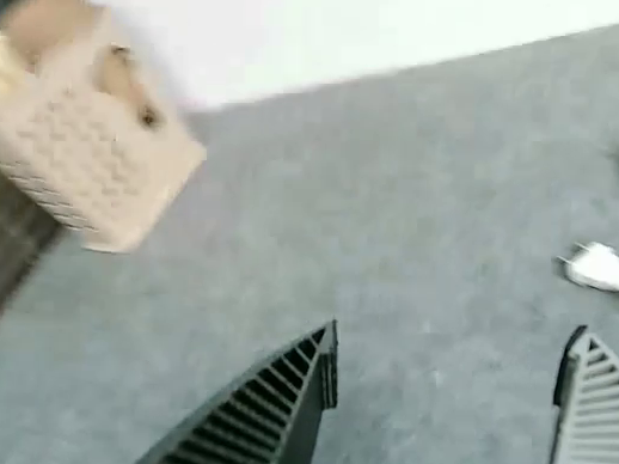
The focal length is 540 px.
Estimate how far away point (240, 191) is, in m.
0.46
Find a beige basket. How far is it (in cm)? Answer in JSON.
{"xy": [87, 136], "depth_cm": 42.2}
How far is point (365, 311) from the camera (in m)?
0.34
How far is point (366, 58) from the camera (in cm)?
51.8
